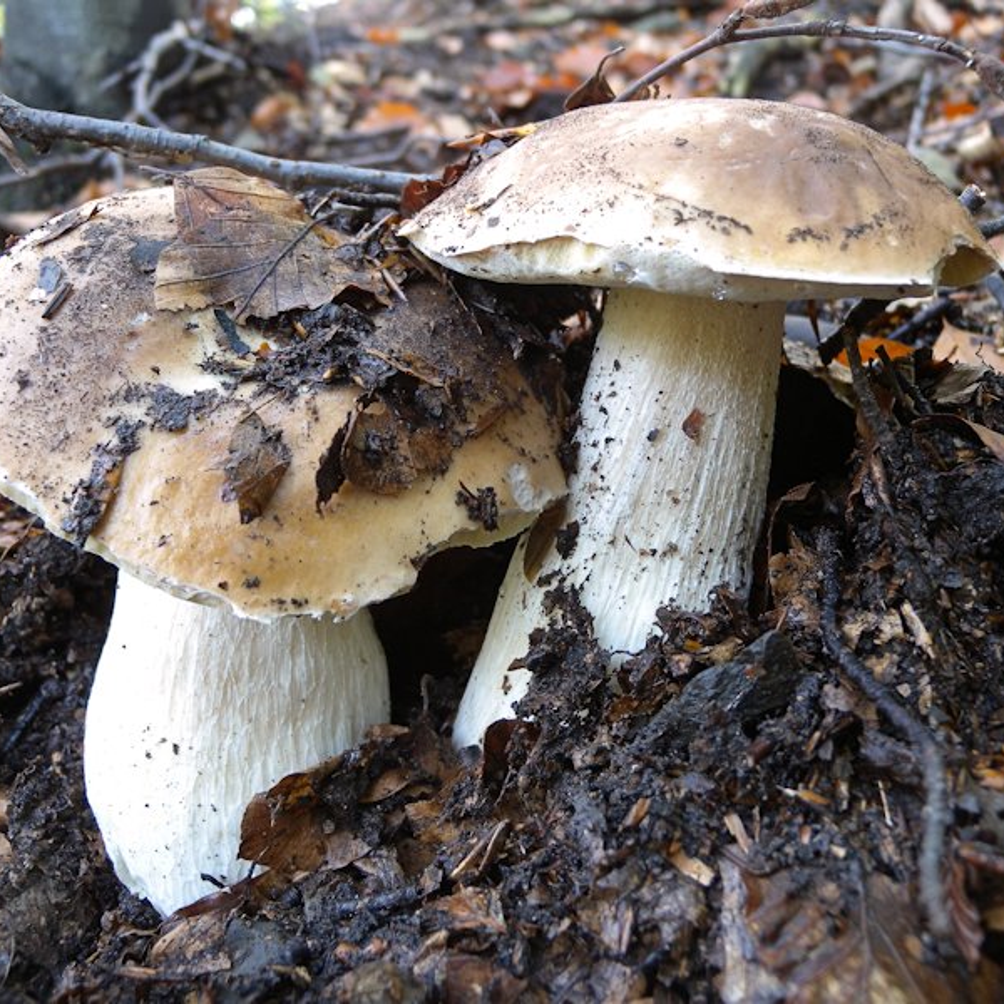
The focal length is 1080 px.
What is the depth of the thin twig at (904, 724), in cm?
28.9
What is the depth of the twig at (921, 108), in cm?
85.0
